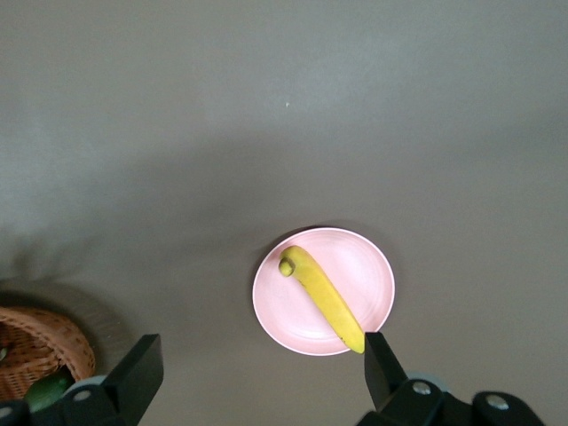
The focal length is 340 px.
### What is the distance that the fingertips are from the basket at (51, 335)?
15.6 inches

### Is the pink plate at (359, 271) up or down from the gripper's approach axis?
down

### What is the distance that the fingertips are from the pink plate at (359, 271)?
13.2 inches

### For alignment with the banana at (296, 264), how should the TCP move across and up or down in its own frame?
right by 1.1 inches and down by 1.5 inches

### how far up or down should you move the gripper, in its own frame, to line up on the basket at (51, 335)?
down by 4.8 inches

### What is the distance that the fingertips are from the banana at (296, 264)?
11.3 inches

